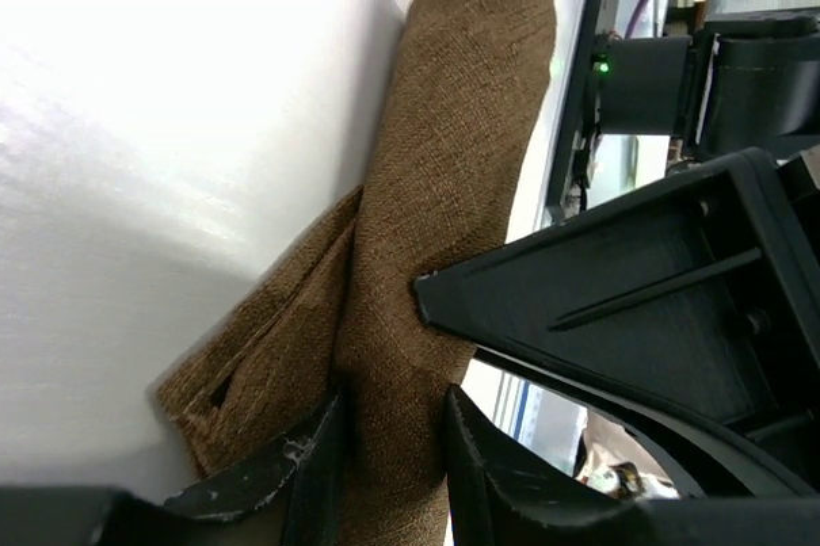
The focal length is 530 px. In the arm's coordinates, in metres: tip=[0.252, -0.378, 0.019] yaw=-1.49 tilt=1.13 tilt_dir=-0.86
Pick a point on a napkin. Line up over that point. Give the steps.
Napkin: pixel (454, 163)
Spot straight below the gripper: (387, 393)
Error right in the image ≈ 0.017 m
Error up in the image ≈ 0.062 m
Image right, in the arm's axes = (cos(yaw), sin(yaw)) = (cos(-1.49), sin(-1.49)) = (0.081, -0.997)
Image up, in the arm's axes = (-sin(yaw), cos(yaw)) = (0.997, 0.081)
Move = error right * image right + error up * image up = 0.017 * (0.081, -0.997) + 0.062 * (0.997, 0.081) = (0.063, -0.012) m
Target = tip + move = (0.252, -0.378) + (0.063, -0.012) = (0.315, -0.390) m
Length of the move = sqrt(0.063^2 + (-0.012)^2) = 0.064 m
Lined up before the move (within 0.02 m)? 0.064 >= 0.02, so no
